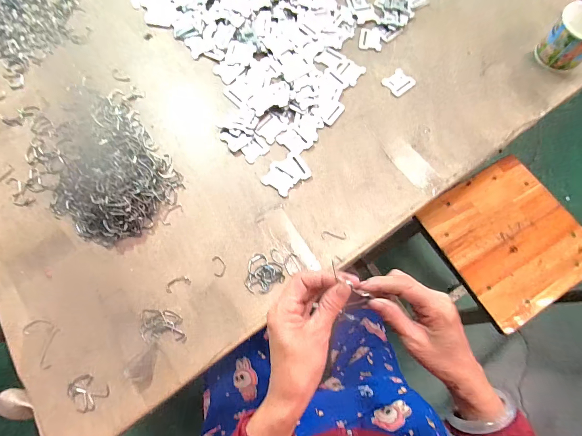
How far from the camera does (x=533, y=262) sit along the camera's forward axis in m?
0.612

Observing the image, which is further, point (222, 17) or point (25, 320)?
point (222, 17)

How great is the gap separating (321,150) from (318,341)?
0.335 m

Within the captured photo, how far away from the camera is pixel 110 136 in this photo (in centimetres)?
49.0

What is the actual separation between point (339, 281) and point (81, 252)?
398 millimetres

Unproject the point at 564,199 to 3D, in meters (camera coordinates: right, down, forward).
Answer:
(1.282, -0.084, 1.383)

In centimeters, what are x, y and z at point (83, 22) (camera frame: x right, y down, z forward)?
(-42.2, -39.7, 60.0)

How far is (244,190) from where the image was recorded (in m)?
0.482

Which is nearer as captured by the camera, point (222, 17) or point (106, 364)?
point (106, 364)

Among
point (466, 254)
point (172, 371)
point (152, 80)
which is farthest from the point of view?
point (466, 254)

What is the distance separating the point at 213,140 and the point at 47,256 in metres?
0.307

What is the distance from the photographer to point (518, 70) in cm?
55.9

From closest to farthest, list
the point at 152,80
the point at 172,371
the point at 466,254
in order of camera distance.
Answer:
the point at 172,371 → the point at 152,80 → the point at 466,254

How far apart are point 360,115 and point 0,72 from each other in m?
0.679

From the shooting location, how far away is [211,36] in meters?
0.579

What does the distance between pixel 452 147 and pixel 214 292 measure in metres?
0.462

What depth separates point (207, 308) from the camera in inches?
16.62

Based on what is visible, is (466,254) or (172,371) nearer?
(172,371)

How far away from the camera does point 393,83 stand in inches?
21.76

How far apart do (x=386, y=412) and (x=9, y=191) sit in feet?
2.261

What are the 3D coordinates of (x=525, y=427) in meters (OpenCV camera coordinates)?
(0.216, 0.192, 0.272)

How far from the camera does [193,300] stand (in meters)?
0.425

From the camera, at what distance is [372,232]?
1.507 feet
